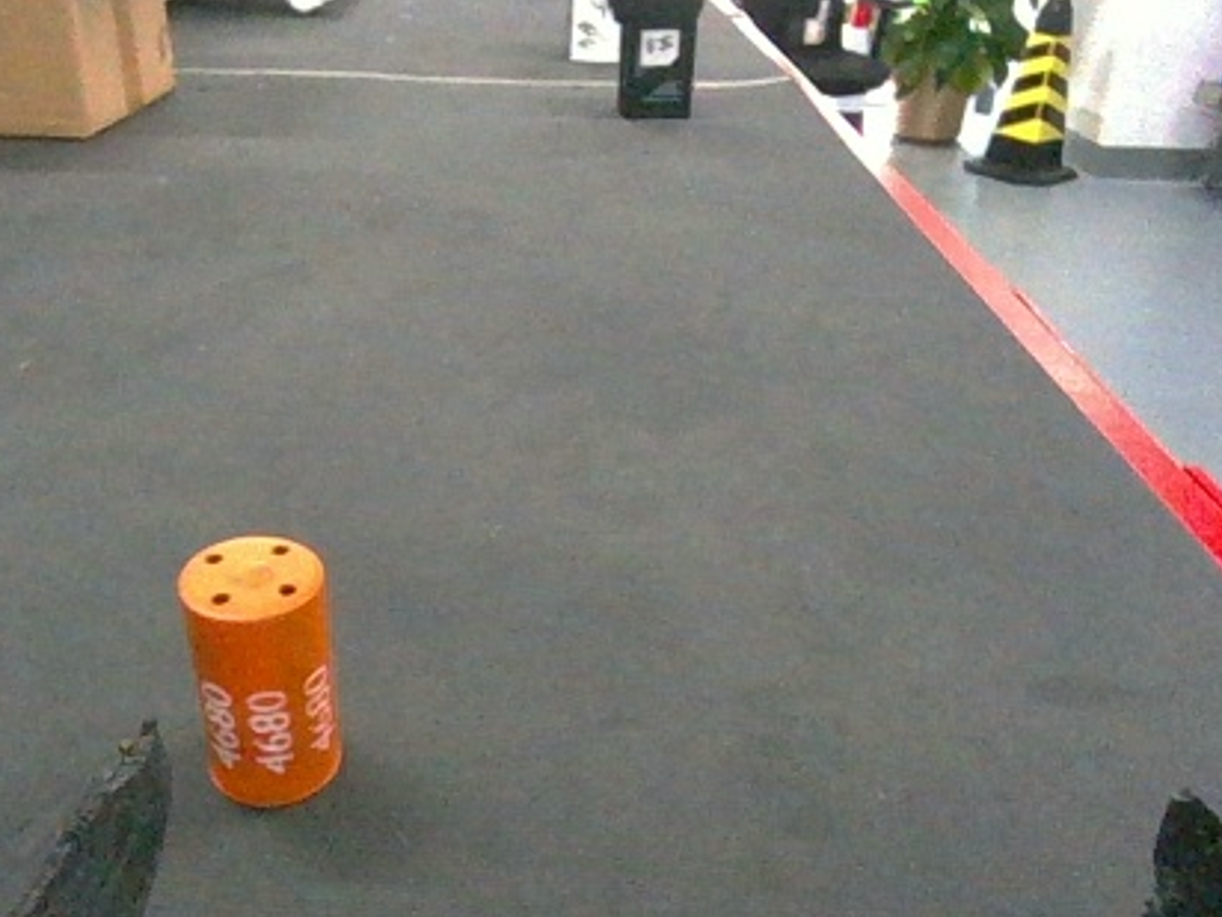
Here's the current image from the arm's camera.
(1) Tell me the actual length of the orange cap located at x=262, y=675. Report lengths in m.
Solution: 0.090 meters
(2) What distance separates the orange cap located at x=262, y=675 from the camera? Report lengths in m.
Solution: 0.368 meters
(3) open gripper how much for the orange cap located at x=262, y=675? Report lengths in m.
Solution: 0.042 meters
